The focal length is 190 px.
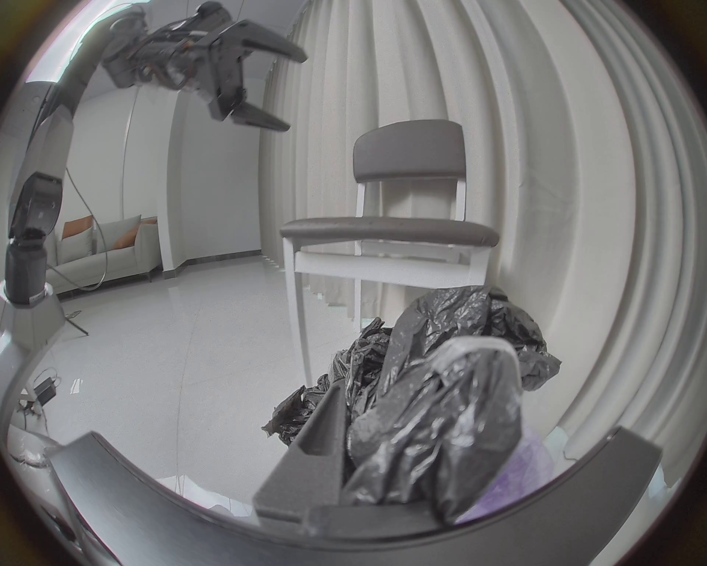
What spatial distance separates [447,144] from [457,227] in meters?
0.459

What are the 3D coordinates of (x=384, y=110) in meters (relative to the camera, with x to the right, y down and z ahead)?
(0.125, -0.673, 0.579)

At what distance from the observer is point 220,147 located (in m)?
2.008

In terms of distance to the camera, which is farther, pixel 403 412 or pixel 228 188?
pixel 228 188

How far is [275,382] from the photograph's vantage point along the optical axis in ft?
1.682

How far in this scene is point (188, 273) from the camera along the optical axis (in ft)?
5.845

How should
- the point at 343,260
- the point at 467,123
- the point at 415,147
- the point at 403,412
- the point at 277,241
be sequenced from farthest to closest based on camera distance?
the point at 277,241 → the point at 415,147 → the point at 467,123 → the point at 343,260 → the point at 403,412

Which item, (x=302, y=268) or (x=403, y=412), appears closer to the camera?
(x=403, y=412)

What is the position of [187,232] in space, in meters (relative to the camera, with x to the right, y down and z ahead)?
(-2.295, -0.702, 2.082)

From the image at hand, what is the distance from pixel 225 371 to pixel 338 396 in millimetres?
668

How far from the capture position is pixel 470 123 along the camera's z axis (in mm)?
356

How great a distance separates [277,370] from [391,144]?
833mm

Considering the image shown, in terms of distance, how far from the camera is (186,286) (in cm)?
136.3

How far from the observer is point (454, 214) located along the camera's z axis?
0.569 metres

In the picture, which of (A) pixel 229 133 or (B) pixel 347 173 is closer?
(B) pixel 347 173

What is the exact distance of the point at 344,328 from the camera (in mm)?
830

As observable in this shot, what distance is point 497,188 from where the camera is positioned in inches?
14.19

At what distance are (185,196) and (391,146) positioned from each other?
2.894m

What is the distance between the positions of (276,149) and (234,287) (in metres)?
1.330

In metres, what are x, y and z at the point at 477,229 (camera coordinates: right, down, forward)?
(0.160, -0.068, 0.214)

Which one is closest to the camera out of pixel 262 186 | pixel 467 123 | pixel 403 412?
pixel 403 412

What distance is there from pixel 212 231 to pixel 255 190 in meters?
0.878

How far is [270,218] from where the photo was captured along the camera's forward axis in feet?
6.357
